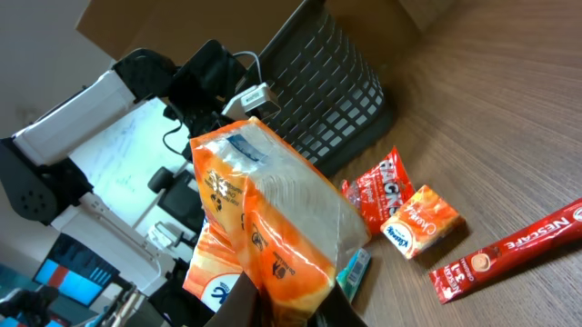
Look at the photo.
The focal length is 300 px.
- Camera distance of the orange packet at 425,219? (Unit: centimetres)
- Depth: 32.0 cm.
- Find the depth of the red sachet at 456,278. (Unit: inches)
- Somewhere near 10.9 in.
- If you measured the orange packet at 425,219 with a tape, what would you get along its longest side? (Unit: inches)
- 2.8 in.
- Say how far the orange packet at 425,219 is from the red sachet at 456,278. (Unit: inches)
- I get 2.6 in.
